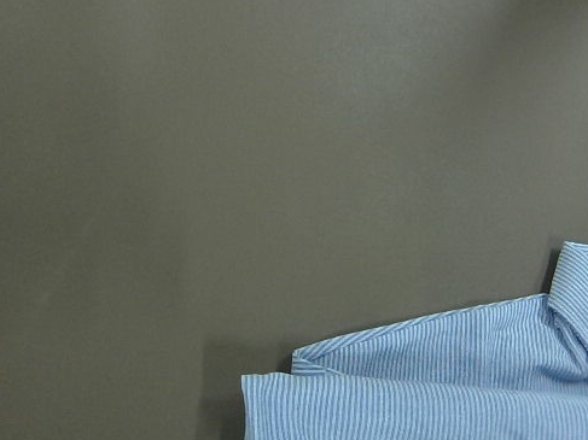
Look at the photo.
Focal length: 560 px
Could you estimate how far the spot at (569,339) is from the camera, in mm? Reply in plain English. The camera is 313 mm from the spot at (569,339).
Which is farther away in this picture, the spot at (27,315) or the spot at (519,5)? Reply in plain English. That's the spot at (519,5).
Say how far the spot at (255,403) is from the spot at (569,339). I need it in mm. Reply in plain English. approx 187 mm
